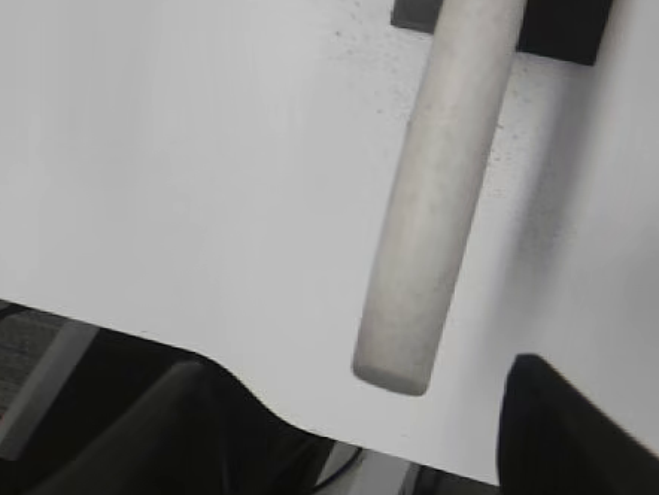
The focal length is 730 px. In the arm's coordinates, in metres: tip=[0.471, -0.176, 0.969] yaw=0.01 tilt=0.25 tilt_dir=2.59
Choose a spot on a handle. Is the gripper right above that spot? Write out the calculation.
Handle: at (453, 121)
Where the gripper would land: (392, 330)
Error right in the image ≈ 0.011 m
Error up in the image ≈ 0.044 m
Image right, in the arm's axes = (cos(yaw), sin(yaw)) = (cos(0.01), sin(0.01)) = (1.000, 0.010)
Image up, in the arm's axes = (-sin(yaw), cos(yaw)) = (-0.010, 1.000)
Move = error right * image right + error up * image up = 0.011 * (1.000, 0.010) + 0.044 * (-0.010, 1.000) = (0.011, 0.044) m
Goal = tip + move = (0.471, -0.176) + (0.011, 0.044) = (0.482, -0.132) m
Length of the move = sqrt(0.011^2 + 0.044^2) = 0.045 m
Lined up (within 0.02 m)? 0.045 >= 0.02, so no
